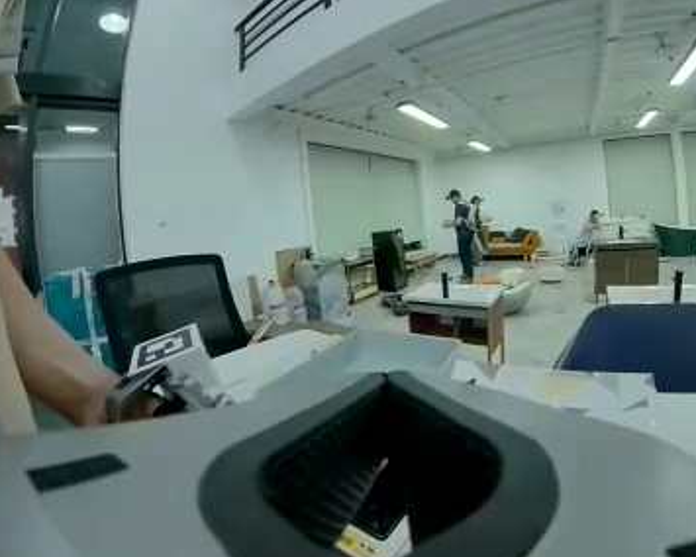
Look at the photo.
Q1. Compared with the point at (x=177, y=32), is the point at (x=442, y=110) farther from the camera?
A1. yes

Q2. How far does the point at (x=463, y=177) lie from the point of view of this shot in meters? Leave out the unit.
A2. 5.63

Q3. farther from camera: the point at (x=381, y=108) than the point at (x=595, y=42)?
A3. yes

Q4. i need the depth for the point at (x=457, y=308)
Report lengths in meters. Leave out the unit.
A4. 1.80

Q5. Find the distance between the point at (x=463, y=44) and the camera. Report lengths in meters. Leave out the unit.
A5. 2.07

